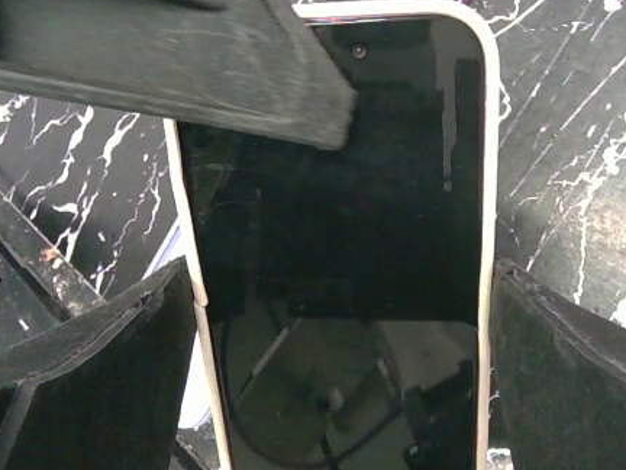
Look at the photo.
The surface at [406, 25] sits 116mm from the camera.
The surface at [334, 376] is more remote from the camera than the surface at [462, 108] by 32mm.
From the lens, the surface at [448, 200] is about 131mm away.
